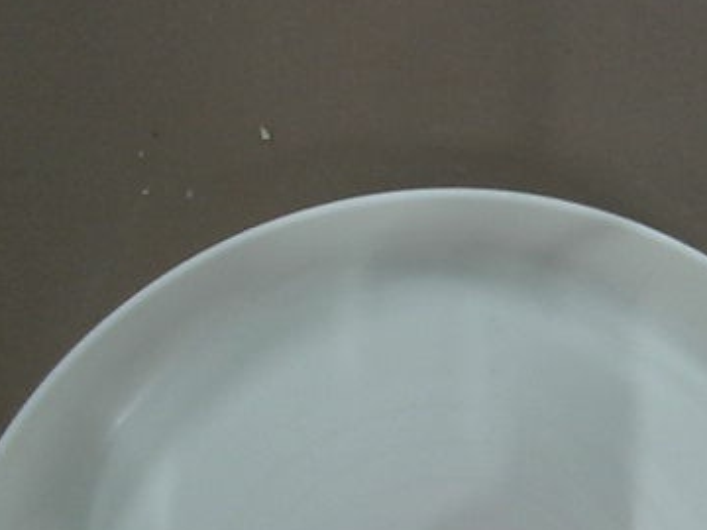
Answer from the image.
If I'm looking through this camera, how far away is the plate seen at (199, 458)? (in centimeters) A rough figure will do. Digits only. 20
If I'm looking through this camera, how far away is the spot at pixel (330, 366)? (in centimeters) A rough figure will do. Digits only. 20
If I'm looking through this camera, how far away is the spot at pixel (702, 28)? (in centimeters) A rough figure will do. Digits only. 20
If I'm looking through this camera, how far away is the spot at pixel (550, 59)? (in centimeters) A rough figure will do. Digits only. 20
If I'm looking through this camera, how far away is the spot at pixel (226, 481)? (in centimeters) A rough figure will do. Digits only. 20
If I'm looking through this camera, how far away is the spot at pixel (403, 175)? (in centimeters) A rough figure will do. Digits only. 20
